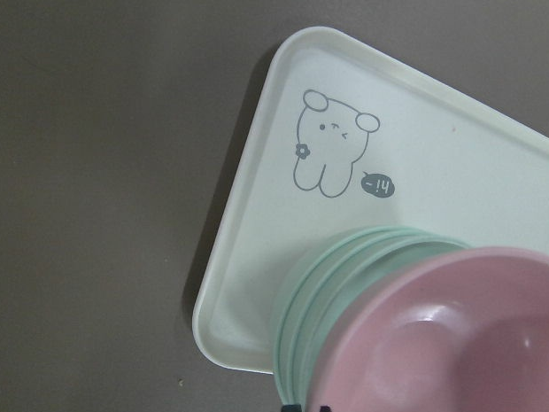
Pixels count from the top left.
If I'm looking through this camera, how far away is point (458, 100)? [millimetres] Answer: 299
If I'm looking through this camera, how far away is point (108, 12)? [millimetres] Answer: 220
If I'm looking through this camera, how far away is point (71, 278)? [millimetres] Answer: 232
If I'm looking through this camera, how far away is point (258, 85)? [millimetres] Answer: 253
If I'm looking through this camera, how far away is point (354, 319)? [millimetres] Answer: 181
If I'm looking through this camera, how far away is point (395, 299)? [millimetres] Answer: 208
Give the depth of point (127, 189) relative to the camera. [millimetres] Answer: 236
